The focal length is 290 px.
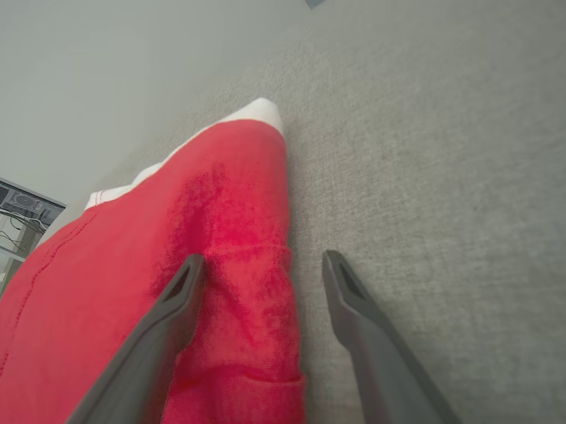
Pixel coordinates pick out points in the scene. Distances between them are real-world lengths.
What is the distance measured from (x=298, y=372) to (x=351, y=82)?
125 millimetres

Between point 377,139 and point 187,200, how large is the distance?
2.96 inches

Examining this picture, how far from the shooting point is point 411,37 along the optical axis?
0.133m

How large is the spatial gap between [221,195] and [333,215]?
4.2 centimetres

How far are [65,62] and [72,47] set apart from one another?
0.041m

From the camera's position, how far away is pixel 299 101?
16.1cm

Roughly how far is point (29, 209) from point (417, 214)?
1683 millimetres

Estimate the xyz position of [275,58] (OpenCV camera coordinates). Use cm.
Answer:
(-0.6, -10.9, 21.4)

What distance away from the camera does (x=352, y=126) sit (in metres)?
0.127

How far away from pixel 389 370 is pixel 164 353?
0.051 m

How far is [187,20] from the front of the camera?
48.2 cm

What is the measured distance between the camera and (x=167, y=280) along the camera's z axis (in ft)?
0.325

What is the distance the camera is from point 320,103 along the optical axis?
0.148 m

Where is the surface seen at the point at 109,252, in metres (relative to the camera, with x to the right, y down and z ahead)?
(-0.078, 0.018, 0.125)

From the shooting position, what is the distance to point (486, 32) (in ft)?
0.361

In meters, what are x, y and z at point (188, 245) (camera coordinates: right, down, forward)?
(-0.035, 0.012, 0.106)

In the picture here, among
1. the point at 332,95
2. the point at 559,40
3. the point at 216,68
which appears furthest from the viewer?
the point at 216,68

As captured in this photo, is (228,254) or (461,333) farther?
(228,254)

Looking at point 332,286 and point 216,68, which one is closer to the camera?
point 332,286

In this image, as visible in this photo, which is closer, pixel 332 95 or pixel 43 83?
pixel 332 95

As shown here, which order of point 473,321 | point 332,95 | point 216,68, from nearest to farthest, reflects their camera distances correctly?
point 473,321, point 332,95, point 216,68

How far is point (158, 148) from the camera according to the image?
0.274m

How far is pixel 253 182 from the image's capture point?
0.109m
